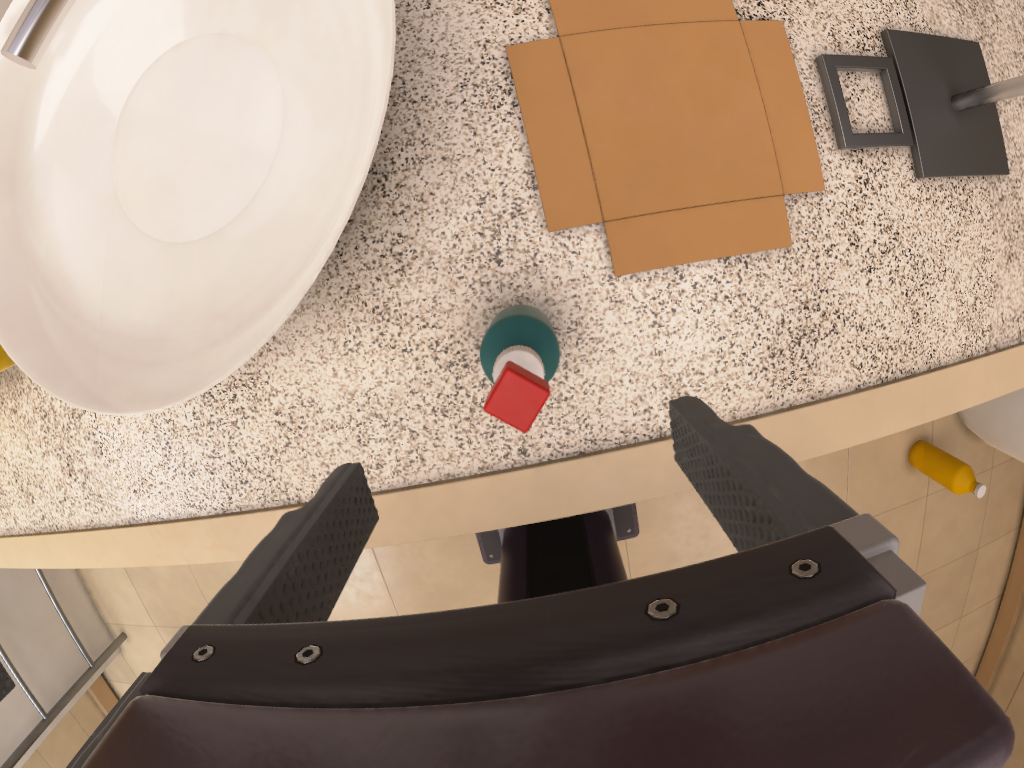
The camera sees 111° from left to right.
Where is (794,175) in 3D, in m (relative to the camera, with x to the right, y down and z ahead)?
(0.268, -0.198, 0.424)

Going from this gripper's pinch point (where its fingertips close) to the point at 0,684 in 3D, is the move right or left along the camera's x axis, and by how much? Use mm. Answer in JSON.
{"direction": "left", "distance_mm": 217}

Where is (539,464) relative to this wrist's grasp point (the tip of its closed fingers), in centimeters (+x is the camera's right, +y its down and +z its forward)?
(2.4, 4.9, 31.6)

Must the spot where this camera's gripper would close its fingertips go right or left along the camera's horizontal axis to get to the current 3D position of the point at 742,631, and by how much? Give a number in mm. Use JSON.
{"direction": "right", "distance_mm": 25}

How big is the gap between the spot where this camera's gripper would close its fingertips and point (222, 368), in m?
0.287

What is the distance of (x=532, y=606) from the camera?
0.070 m

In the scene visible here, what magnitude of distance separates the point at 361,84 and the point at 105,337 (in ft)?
1.175

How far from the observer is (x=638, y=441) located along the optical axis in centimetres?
49.8

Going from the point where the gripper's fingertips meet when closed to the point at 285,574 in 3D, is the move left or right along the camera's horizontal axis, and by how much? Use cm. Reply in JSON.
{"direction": "left", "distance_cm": 5.8}

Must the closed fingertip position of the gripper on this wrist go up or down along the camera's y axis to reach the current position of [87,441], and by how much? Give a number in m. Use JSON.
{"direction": "down", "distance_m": 0.046}

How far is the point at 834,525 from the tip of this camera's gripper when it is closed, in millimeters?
117

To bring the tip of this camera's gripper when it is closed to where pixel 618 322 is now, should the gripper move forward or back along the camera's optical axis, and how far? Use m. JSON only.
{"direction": "forward", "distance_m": 0.288}

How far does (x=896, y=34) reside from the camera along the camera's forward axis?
371mm

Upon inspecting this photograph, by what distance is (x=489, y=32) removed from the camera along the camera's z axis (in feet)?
1.346

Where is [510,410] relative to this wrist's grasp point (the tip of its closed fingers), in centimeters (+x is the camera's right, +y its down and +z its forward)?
(-0.3, -1.5, 8.0)

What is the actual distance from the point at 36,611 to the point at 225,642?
2.410 metres

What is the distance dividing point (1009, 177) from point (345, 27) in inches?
30.19

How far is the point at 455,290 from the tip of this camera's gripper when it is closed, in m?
0.311

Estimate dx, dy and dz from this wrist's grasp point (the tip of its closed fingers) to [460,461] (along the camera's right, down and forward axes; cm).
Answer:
(-5.2, 4.7, 32.4)

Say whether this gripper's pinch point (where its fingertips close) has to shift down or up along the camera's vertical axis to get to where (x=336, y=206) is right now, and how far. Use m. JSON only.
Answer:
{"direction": "up", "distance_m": 0.174}
